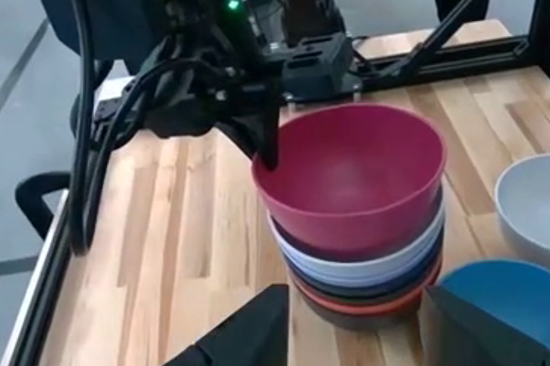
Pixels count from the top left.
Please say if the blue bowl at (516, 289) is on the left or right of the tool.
right
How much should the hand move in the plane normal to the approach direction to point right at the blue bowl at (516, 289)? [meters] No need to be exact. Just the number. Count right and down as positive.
0.18, 0.16
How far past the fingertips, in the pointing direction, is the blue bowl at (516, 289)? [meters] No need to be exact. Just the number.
0.32
